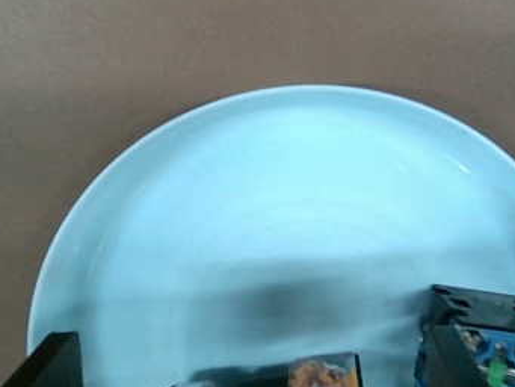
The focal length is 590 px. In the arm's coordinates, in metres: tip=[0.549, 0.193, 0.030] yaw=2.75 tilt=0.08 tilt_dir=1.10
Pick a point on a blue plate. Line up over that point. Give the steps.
Blue plate: at (281, 226)
Where the gripper would land: (265, 279)
Gap right in the image: about 0.005 m
Gap up in the image: about 0.019 m
Image right, in the arm's axes = (cos(yaw), sin(yaw)) = (cos(2.75), sin(2.75)) = (-0.924, 0.382)
Image up, in the arm's axes = (-sin(yaw), cos(yaw)) = (-0.382, -0.924)
Move = gap right * image right + gap up * image up = 0.005 * (-0.924, 0.382) + 0.019 * (-0.382, -0.924) = (-0.012, -0.016) m
New position = tip + move = (0.549, 0.193) + (-0.012, -0.016) = (0.537, 0.177) m
Distance to move = sqrt((-0.012)^2 + (-0.016)^2) = 0.02000 m
Lined up before the move (within 0.02 m)? 0.02000 >= 0.02, so no
